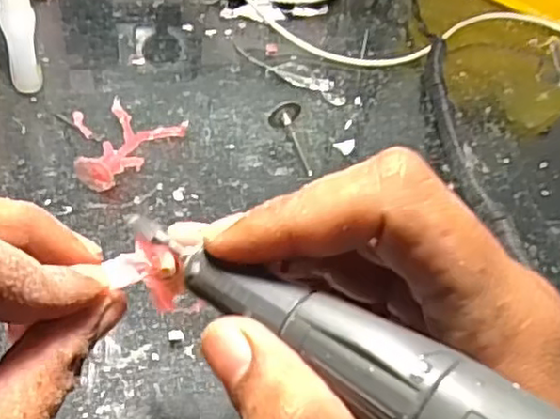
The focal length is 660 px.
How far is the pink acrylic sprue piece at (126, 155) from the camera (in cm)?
36.7
